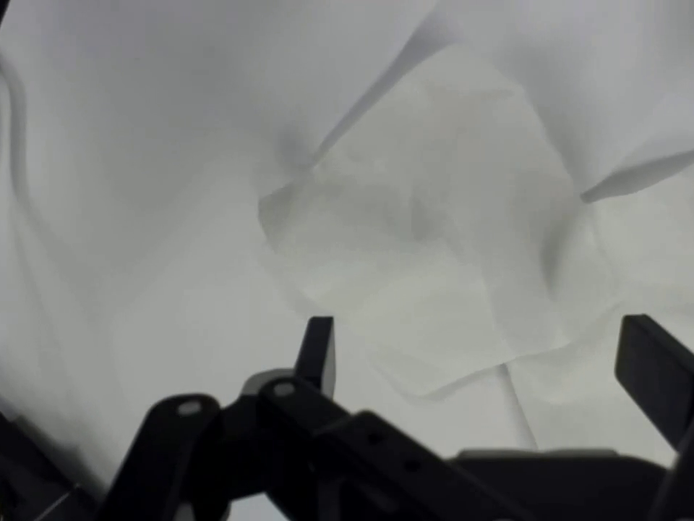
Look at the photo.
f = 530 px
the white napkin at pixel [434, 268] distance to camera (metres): 0.229
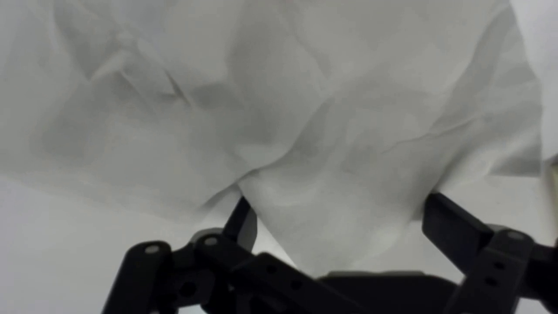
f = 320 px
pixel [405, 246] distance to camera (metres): 0.181
